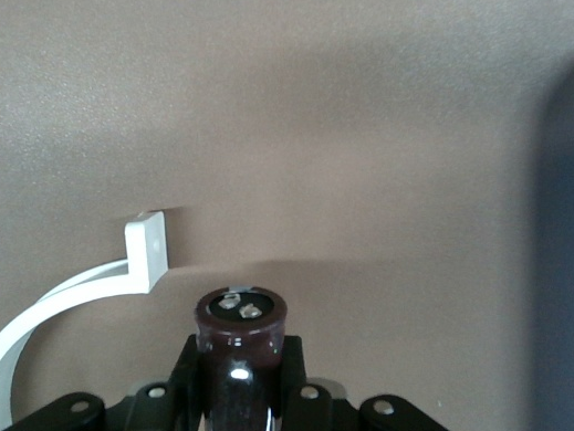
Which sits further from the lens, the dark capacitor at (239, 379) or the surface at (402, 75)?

the surface at (402, 75)

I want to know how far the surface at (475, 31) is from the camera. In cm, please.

about 15.5cm

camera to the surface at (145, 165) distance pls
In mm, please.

about 163mm

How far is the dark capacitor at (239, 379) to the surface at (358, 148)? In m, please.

about 0.093m

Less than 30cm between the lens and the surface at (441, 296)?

yes

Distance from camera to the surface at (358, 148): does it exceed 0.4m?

no

